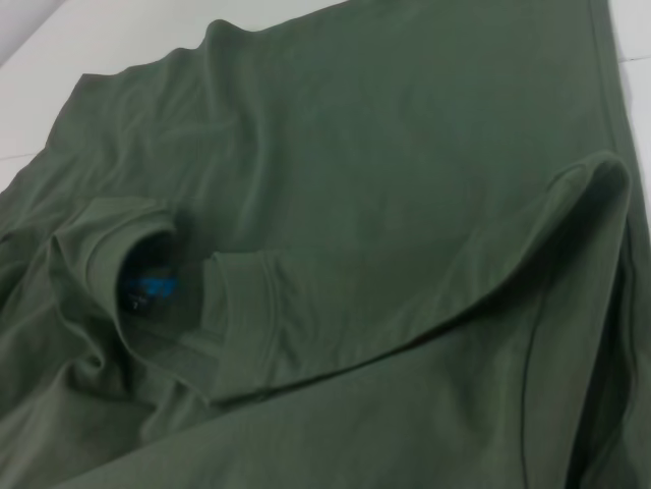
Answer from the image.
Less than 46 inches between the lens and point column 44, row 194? yes
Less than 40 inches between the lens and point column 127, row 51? yes
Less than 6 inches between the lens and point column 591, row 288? no
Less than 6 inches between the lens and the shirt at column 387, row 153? no
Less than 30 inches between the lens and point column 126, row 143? yes
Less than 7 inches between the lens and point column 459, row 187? no
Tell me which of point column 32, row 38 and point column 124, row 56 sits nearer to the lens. point column 124, row 56
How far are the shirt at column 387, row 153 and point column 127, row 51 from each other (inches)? about 17.4 inches
